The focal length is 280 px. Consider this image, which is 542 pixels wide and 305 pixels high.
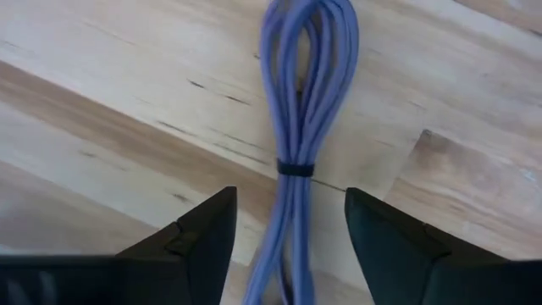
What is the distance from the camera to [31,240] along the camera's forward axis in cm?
13.6

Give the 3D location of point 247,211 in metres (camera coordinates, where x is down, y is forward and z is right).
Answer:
(0.025, 0.120, -0.011)

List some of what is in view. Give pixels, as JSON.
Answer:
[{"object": "black tie", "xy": [296, 169]}, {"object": "bundled purple cable", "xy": [299, 110]}]

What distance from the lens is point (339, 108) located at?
4.21 inches

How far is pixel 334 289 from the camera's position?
12.4 cm

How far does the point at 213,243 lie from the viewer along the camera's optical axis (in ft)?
0.237

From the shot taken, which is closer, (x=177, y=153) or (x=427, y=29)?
(x=427, y=29)

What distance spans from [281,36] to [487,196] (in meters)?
0.102

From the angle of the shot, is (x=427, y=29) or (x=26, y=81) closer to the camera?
(x=427, y=29)

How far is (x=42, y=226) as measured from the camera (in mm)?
134

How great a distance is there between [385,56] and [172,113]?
0.087 metres

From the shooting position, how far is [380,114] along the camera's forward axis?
4.17 inches

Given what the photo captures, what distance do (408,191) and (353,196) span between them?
0.101 feet

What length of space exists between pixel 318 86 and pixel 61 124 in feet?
0.375

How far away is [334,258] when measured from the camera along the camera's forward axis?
0.396ft

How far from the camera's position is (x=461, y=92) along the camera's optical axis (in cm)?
10.1

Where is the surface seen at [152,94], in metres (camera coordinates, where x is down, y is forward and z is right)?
(-0.025, 0.114, -0.051)
